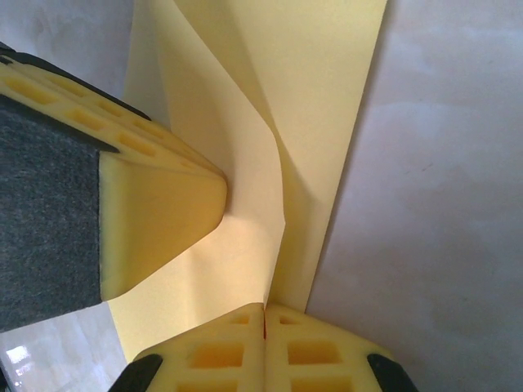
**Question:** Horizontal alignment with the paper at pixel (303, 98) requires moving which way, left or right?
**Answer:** right

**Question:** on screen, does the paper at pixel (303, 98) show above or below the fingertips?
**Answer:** above

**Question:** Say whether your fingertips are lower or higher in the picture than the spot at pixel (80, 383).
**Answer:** higher

